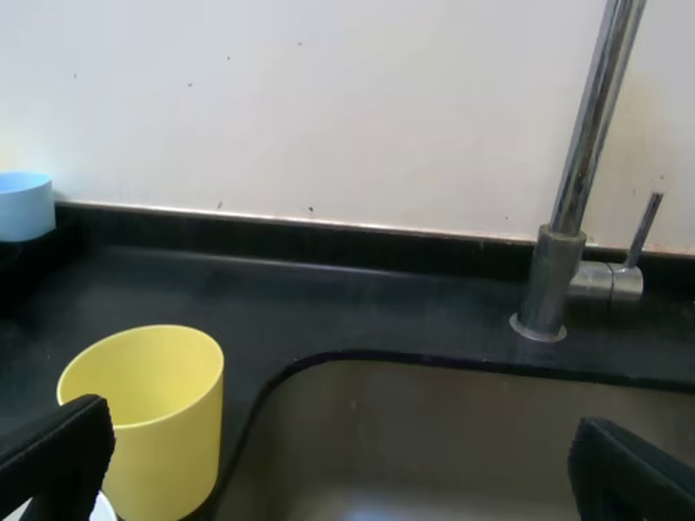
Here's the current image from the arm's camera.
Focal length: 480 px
> Distance the end effector must still advance to come level with the yellow cup at column 151, row 368? Tell me briefly.
Around 130 mm forward.
> What advance is still needed to bring the fingertips level with the faucet at column 566, row 277? Tell me briefly.
Roughly 255 mm.
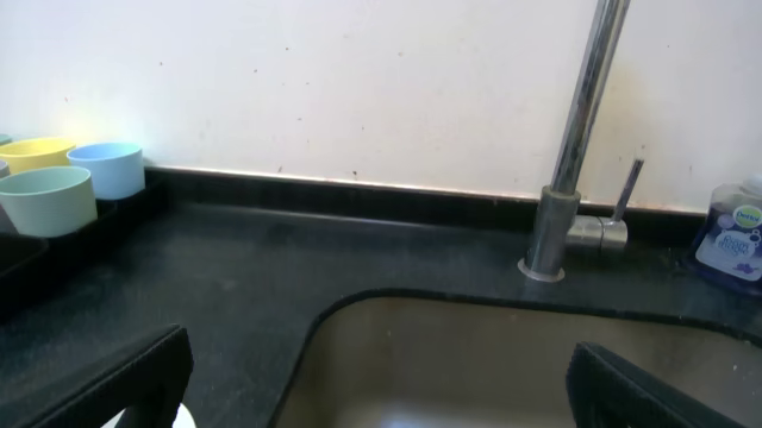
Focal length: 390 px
> Distance the end effector must still advance to come level with the soap bottle at column 726, row 249? Tell me briefly.
Around 259 mm forward.
> What advance is still needed to bring the fingertips level with the faucet at column 564, row 227? Tell me briefly.
Roughly 256 mm.
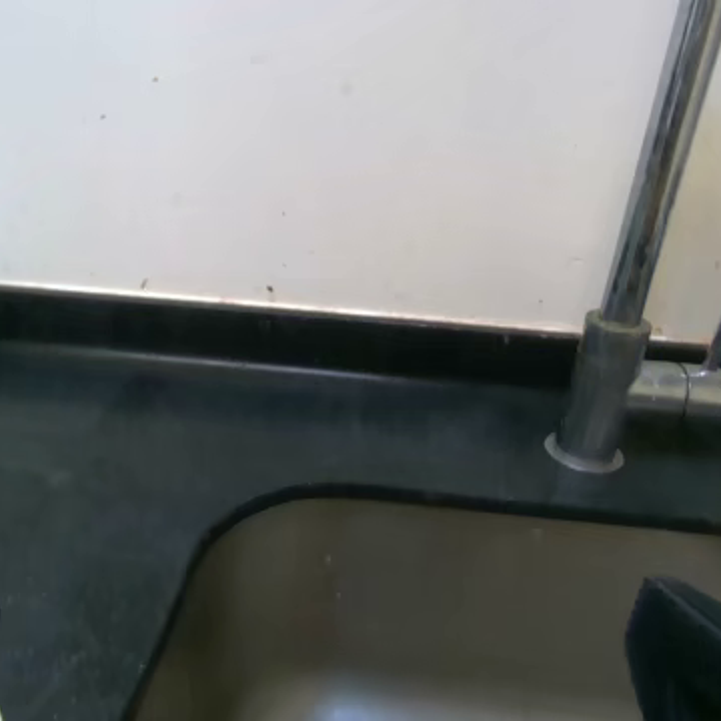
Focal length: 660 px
> Distance the end effector must still advance to come level with the faucet at column 623, row 381? Tell me briefly.
Around 255 mm forward.
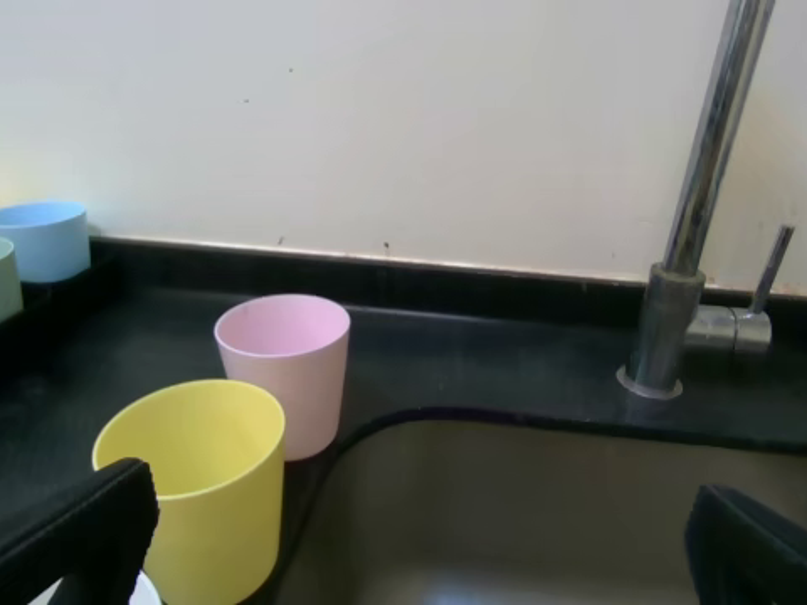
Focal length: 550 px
> Distance the end effector must still advance to come level with the yellow cup at column 200, row 429? Tell me briefly.
Around 130 mm forward.
